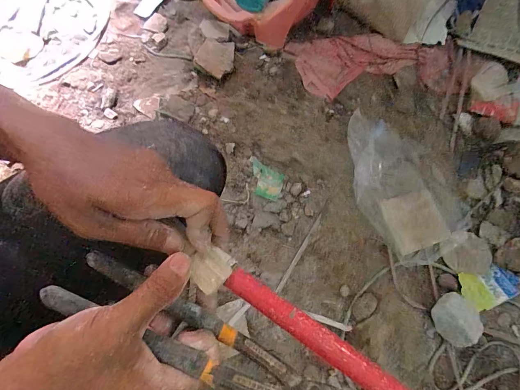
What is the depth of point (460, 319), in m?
0.52
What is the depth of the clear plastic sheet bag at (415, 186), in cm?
64.0
